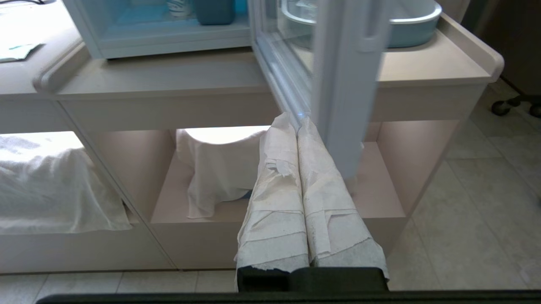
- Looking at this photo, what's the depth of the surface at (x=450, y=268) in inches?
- 44.7 inches
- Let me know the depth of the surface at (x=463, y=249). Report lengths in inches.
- 46.7 inches
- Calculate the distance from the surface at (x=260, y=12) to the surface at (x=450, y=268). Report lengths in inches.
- 49.1 inches
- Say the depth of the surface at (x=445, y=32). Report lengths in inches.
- 24.3 inches
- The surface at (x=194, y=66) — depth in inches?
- 22.4 inches
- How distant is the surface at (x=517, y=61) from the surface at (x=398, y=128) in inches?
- 68.5 inches
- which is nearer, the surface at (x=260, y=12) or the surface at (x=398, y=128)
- the surface at (x=260, y=12)
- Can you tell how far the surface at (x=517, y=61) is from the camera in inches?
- 74.6 inches
